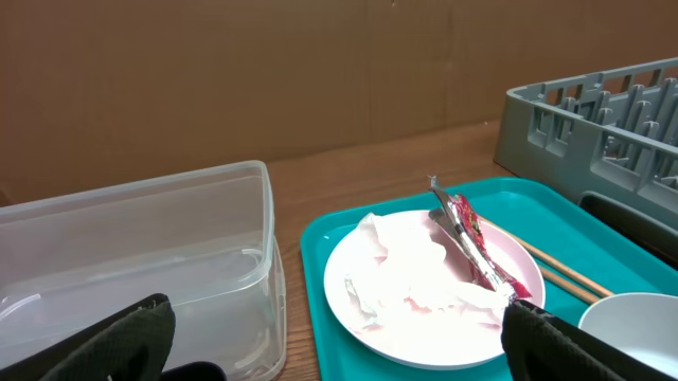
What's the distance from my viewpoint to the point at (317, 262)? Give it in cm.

36.3 cm

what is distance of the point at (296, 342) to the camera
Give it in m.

0.285 m

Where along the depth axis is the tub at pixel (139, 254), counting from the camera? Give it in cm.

37.6 cm

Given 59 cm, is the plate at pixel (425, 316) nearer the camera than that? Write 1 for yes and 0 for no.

1

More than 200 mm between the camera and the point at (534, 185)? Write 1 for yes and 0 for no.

1

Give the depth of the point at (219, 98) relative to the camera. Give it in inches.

21.7 in

